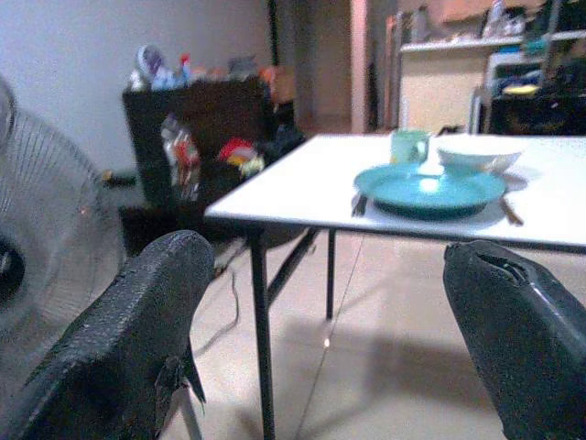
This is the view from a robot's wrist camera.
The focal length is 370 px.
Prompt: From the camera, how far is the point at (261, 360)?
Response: ~77.9 cm.

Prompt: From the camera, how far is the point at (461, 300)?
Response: ~8.6 cm.

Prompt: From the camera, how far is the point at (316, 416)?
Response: ~97.4 cm.

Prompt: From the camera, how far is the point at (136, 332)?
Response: ~6.1 cm.

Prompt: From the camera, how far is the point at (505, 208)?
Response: ~56.3 cm.

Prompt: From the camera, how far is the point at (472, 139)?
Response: ~78.6 cm.

